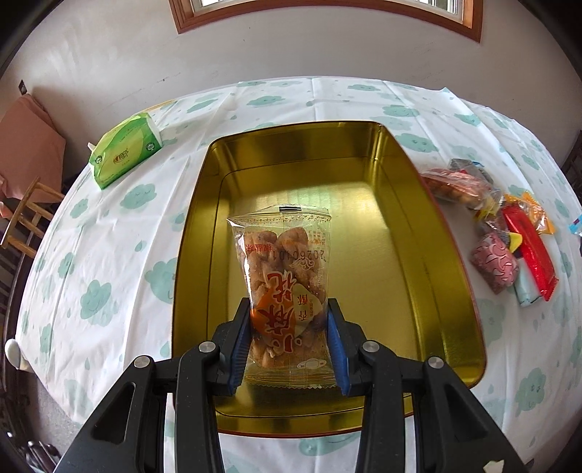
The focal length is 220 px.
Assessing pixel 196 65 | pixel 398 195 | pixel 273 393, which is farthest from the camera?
pixel 196 65

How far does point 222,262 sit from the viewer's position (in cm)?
18.1

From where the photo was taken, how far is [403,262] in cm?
16.7

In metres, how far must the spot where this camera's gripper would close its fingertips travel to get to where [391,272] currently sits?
0.09

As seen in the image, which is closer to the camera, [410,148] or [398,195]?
[398,195]

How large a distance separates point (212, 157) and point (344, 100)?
263 millimetres

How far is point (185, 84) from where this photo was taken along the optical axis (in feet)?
2.97

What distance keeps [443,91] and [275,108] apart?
1.411 feet

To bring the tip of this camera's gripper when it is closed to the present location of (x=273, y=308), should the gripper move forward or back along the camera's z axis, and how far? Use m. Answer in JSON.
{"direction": "back", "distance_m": 0.029}

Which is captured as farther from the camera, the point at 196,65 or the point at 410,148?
the point at 196,65

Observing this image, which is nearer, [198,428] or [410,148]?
[198,428]

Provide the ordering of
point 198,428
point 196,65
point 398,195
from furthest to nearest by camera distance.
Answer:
point 196,65 → point 398,195 → point 198,428

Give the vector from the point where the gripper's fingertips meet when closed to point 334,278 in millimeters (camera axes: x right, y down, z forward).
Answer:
(34, -11, 37)

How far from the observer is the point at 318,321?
10.4cm

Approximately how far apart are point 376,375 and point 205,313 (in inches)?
4.90

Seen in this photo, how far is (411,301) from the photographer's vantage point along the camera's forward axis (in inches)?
5.89

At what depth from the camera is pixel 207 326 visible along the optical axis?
14.5cm

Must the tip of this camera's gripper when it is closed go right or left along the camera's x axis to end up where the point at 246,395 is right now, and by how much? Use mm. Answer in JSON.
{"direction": "left", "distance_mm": 29}

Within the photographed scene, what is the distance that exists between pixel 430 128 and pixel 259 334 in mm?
369

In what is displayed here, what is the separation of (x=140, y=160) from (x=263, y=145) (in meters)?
0.24

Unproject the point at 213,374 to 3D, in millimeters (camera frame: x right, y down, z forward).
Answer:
(-27, 45, 67)

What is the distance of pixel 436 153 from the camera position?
0.768ft

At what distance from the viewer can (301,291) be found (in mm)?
103

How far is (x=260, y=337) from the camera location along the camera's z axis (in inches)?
4.04

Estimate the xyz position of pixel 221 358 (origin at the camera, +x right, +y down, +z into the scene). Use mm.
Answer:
(-25, 41, 73)

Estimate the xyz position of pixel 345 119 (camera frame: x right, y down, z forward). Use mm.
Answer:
(81, -187, 283)

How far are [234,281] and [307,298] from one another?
0.09m
